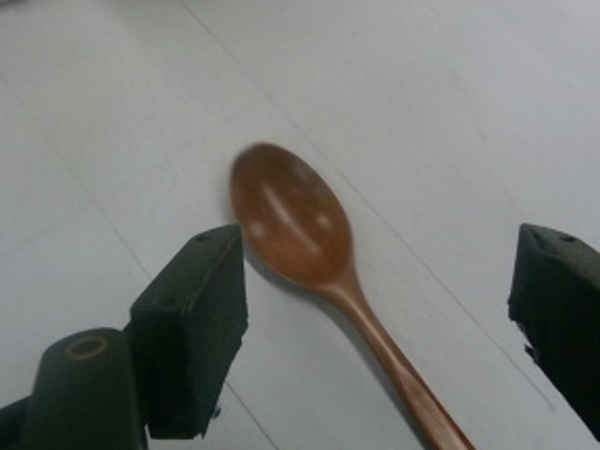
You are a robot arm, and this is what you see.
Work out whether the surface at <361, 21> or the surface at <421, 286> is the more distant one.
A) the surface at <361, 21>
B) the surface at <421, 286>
A) the surface at <361, 21>
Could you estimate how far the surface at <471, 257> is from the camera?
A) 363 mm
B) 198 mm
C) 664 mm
B) 198 mm
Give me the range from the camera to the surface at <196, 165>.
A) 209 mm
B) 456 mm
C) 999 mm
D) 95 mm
A) 209 mm
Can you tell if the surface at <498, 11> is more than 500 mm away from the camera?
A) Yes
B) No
B) No
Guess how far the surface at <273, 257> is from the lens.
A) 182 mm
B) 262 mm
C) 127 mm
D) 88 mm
A) 182 mm
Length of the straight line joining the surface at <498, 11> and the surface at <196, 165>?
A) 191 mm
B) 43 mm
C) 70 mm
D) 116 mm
A) 191 mm
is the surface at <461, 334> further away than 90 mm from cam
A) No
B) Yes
B) Yes
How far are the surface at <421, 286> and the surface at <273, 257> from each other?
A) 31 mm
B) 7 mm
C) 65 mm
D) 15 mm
C) 65 mm
